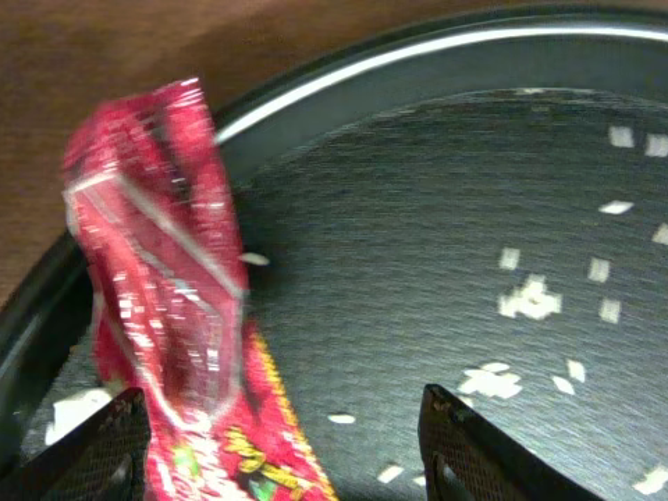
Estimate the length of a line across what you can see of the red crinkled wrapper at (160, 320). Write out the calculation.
True size: about 3.8 cm
Edge pixels: (96, 342), (248, 292)
Size in the image = sqrt((248 - 96)^2 + (342 - 292)^2) = 160 px
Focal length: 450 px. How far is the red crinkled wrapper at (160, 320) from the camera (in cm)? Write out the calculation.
Distance = focal length * true size / size in the image = 450 * 3.8 / 160 = 10.7 cm
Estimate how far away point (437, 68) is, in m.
0.12
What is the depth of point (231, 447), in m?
0.11
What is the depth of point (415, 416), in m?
0.14
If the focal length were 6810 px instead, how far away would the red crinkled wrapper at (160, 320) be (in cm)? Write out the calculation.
Distance = focal length * true size / size in the image = 6810 * 3.8 / 160 = 161.7 cm
